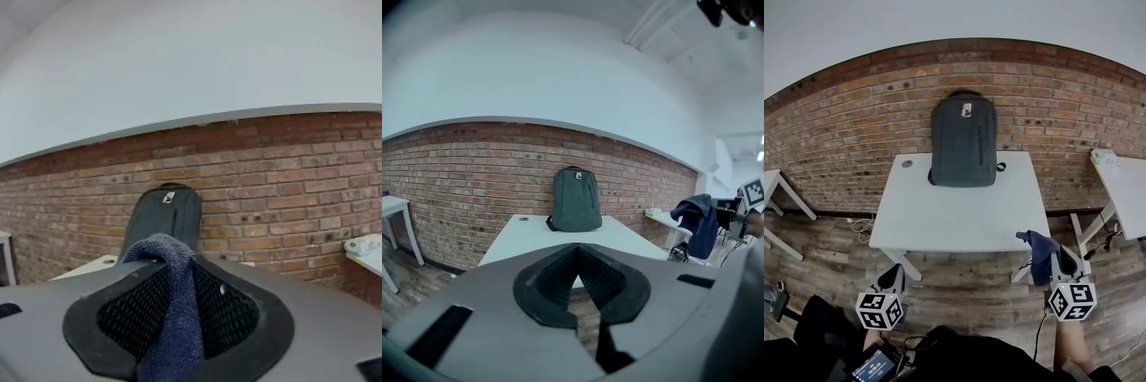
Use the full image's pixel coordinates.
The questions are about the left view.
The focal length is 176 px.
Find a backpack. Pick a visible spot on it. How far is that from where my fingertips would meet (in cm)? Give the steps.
Where the fingertips would meet: at (169, 255), depth ≈ 10.7 cm
Backpack: at (164, 210), depth ≈ 70.2 cm
Ahead = object depth − fingertip depth = 70.2 − 10.7 = 59.5 cm
Right of the fingertips ≈ -5.8 cm
Down from the fingertips ≈ 10.1 cm
Total distance = √(ahead² + right² + down²) = √(59.5² + (-5.8)² + 10.1²) = 60.6 cm
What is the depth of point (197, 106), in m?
0.723
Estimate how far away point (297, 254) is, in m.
0.668
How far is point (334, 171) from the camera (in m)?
0.659
